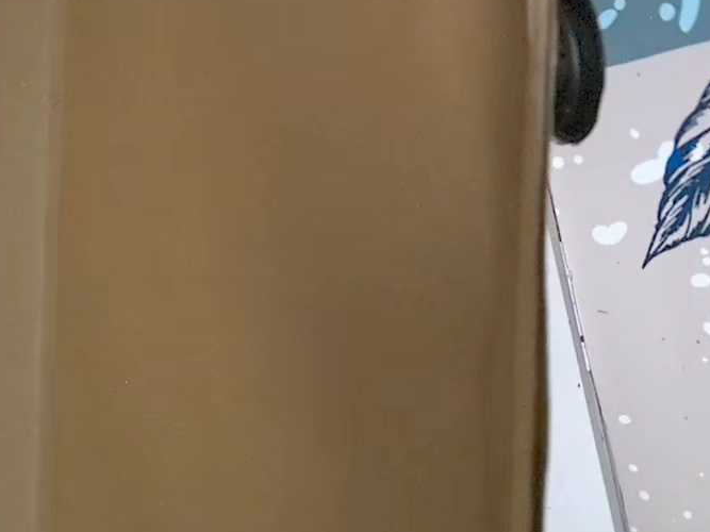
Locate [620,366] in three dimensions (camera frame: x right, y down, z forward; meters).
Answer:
(0.221, 0.078, 0.563)

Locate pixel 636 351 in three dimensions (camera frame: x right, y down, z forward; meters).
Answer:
(0.229, 0.065, 0.549)

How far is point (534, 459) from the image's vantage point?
3.84 inches

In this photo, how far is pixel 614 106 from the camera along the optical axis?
0.486 metres

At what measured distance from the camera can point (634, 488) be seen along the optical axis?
602 mm

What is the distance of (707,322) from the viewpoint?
0.500m

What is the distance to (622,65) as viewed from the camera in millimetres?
471

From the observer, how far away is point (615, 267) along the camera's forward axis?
1.743 ft

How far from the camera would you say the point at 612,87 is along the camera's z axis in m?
0.481

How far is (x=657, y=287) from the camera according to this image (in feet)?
1.692

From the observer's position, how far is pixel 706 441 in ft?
1.757
